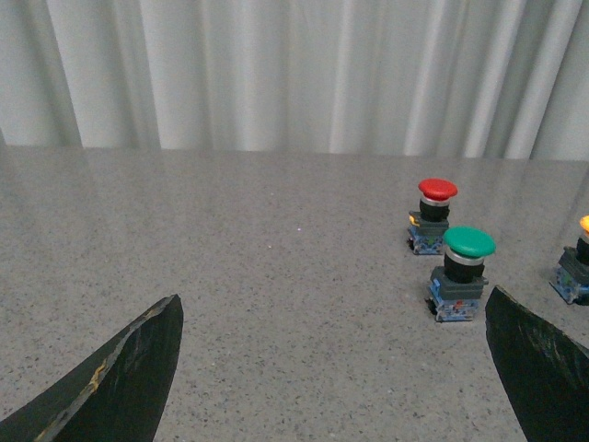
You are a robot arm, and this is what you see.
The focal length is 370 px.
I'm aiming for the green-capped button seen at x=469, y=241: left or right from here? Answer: Right
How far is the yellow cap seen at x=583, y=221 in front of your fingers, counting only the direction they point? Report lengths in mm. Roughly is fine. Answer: 191 mm
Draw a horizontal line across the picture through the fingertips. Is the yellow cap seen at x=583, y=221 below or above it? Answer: Above
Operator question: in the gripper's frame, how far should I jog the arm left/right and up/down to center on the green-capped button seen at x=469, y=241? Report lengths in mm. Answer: Right 123 mm, then down 81 mm
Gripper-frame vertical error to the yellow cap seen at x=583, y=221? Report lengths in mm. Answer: Down 84 mm
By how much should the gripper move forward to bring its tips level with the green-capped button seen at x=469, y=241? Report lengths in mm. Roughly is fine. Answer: 155 mm
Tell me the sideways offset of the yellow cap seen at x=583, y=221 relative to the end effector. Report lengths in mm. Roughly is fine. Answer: Right 237 mm
